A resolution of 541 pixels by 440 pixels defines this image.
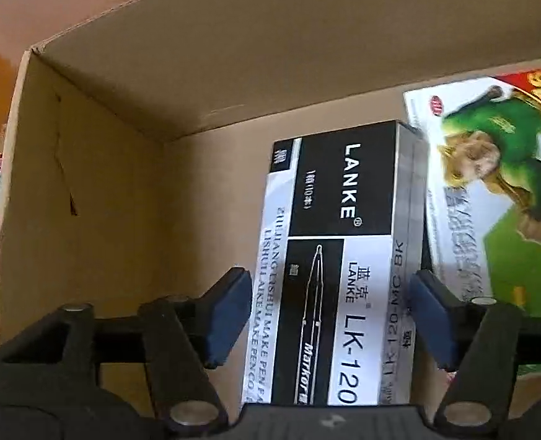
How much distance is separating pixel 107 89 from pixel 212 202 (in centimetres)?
7.2

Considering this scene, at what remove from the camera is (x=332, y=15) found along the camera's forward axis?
15.0 cm

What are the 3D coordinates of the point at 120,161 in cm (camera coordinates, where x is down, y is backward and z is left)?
(-2.5, -20.2, 6.8)

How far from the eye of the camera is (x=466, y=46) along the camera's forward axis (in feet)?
0.55

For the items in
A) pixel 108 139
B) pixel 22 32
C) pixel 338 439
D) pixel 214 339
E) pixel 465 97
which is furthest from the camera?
pixel 22 32

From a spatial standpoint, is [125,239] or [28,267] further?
[125,239]

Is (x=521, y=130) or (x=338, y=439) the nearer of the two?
(x=338, y=439)

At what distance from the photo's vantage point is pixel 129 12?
0.14 metres

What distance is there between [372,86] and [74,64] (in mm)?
127

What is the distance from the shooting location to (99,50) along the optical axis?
15.8 centimetres

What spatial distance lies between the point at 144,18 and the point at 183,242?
10.8 centimetres

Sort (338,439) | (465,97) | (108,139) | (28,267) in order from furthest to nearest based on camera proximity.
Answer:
(108,139)
(465,97)
(28,267)
(338,439)

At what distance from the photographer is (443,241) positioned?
0.16m

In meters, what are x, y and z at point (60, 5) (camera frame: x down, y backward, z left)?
(-0.166, -0.320, 0.176)

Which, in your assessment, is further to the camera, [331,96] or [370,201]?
[331,96]

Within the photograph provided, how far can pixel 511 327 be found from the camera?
3.02 inches

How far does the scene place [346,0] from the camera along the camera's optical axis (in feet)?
0.47

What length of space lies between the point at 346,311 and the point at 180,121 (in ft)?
0.41

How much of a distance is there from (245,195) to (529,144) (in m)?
0.12

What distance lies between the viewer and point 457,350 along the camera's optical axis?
9.1 cm

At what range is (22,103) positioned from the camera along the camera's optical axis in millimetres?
146

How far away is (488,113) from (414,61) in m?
0.04

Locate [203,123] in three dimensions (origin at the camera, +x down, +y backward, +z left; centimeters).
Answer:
(-4.6, -22.0, 3.3)
